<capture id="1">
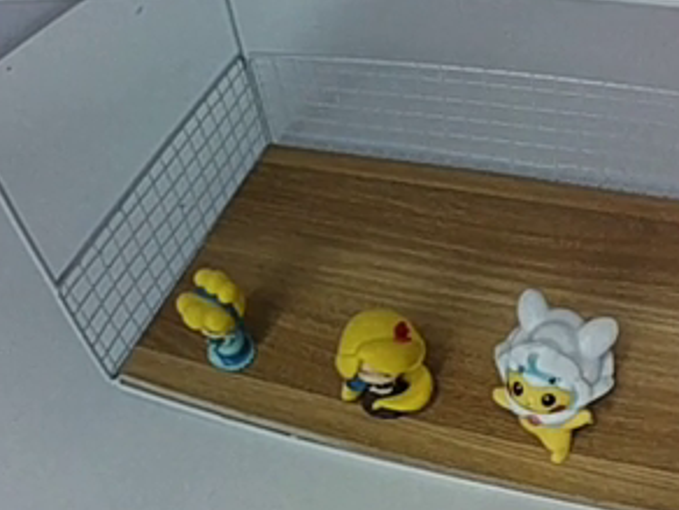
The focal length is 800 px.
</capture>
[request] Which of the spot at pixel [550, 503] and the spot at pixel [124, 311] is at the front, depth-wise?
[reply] spot at pixel [550, 503]
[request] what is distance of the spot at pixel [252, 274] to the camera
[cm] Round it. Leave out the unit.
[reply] 44
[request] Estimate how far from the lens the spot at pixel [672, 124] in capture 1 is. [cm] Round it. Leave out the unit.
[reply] 48
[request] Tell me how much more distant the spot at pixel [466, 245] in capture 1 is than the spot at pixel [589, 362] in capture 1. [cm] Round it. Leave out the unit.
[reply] 13
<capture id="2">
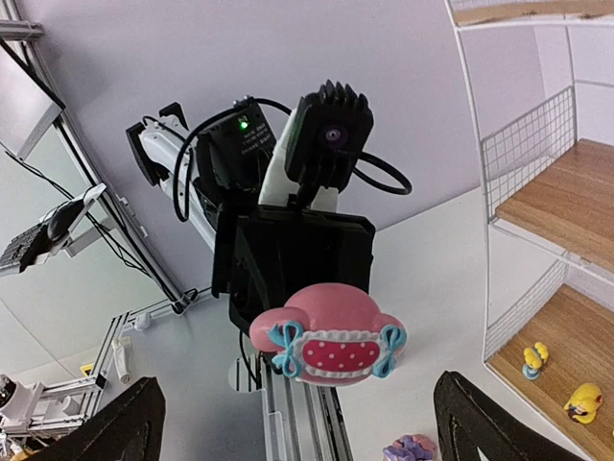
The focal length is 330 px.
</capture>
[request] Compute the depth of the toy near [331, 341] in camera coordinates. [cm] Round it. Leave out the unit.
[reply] 10
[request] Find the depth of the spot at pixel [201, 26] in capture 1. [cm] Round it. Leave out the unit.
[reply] 68
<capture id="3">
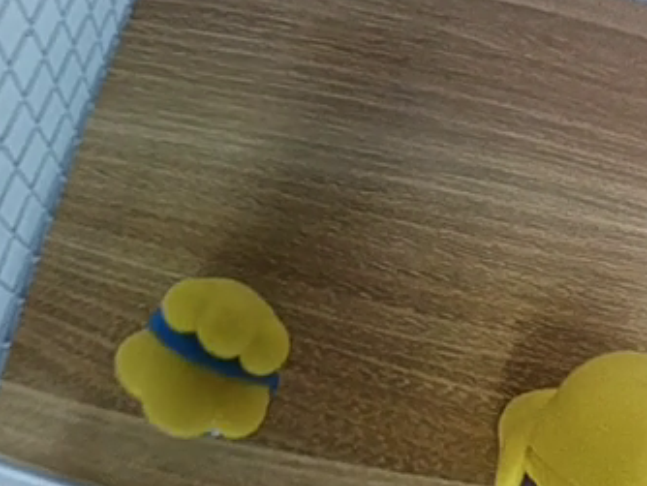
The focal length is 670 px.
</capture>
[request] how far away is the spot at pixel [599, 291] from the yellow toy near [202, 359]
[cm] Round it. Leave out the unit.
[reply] 12
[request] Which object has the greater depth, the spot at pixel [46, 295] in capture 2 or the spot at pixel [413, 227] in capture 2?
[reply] spot at pixel [46, 295] in capture 2
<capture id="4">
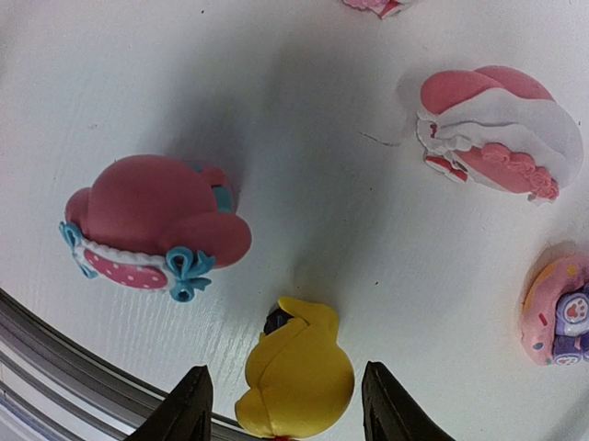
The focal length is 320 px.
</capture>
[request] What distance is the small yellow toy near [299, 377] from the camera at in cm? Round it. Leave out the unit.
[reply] 8
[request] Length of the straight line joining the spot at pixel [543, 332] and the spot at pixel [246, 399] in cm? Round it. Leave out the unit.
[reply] 14
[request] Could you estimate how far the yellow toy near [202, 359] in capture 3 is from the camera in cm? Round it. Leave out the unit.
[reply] 11
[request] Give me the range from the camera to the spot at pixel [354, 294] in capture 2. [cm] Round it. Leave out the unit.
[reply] 11
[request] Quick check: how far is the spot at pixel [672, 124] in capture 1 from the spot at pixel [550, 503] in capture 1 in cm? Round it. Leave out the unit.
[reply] 27
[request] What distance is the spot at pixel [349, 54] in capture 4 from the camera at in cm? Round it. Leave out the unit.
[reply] 11
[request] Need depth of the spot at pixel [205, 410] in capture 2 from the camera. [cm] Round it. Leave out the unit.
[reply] 49
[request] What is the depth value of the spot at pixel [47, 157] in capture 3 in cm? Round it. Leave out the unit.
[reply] 18
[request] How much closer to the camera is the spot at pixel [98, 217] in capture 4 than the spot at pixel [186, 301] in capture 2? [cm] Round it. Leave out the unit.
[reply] 70
